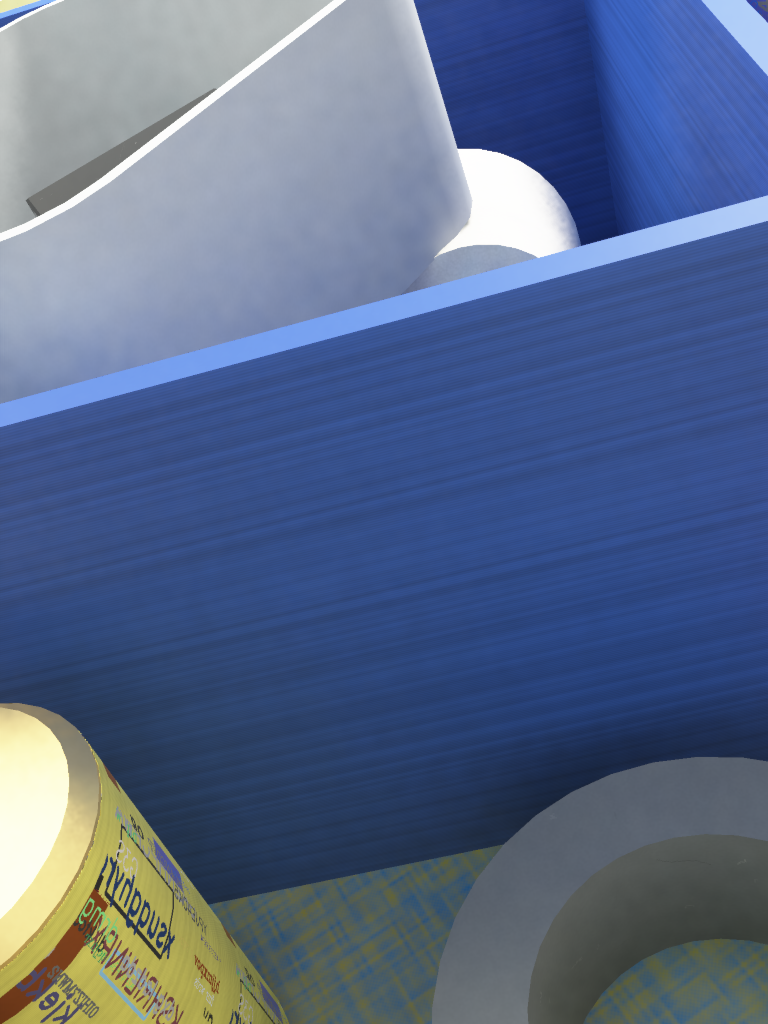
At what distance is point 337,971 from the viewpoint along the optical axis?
296 mm

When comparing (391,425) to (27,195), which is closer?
(391,425)

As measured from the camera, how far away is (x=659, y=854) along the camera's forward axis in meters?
0.25

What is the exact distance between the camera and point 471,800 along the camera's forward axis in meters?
0.29

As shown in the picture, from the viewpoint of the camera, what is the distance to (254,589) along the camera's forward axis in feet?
0.79

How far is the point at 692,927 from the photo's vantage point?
0.27m

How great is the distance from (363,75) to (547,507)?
130 mm

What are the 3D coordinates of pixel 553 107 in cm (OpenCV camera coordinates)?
(7.1, -17.0, 47.3)

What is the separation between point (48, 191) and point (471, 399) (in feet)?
0.51

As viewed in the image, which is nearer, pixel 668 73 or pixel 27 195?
pixel 668 73

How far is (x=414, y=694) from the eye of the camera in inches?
10.47

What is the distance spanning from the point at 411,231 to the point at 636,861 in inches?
6.87

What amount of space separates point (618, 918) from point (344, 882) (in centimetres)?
8.6

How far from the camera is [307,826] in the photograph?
11.76 inches

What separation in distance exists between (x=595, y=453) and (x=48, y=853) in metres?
0.12

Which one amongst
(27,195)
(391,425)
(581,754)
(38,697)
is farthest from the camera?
(27,195)

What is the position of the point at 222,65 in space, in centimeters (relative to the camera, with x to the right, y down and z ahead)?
(-5.4, -15.0, 37.6)

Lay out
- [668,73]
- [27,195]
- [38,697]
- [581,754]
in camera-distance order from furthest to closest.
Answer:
1. [27,195]
2. [668,73]
3. [581,754]
4. [38,697]

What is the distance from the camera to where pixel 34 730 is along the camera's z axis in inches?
8.54

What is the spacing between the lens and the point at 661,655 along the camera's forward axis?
0.26 metres

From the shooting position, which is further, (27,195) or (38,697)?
(27,195)

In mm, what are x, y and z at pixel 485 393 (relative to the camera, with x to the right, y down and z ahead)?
(19, -22, 210)

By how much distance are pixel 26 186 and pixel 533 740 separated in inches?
10.54
